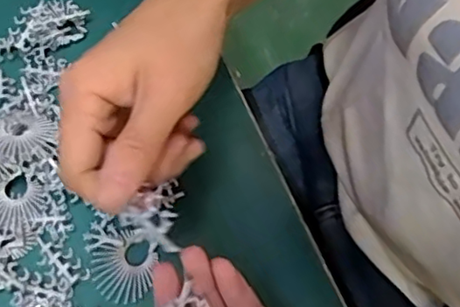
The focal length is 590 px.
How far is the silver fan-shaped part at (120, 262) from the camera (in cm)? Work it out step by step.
Endpoints: (124, 229), (124, 305)
Actual span ≈ 4.5 cm
Apparent span = 305 - 229 = 76 px
Distance = focal length · actual span / apparent span = 590 · 4.5 / 76 = 34.9 cm
